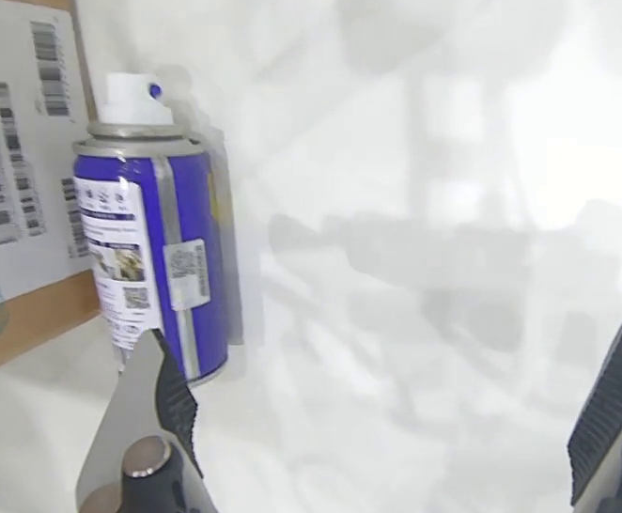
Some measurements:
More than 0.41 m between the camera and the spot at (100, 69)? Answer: No.
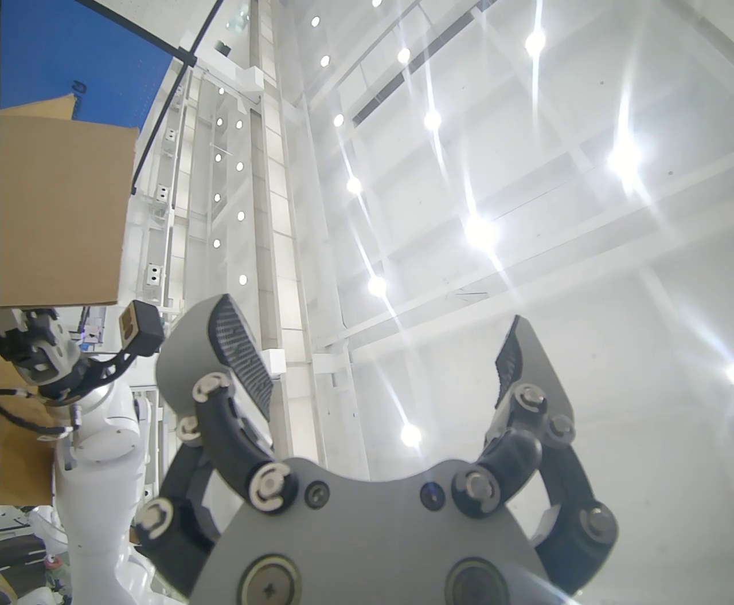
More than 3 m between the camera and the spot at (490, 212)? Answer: Yes.
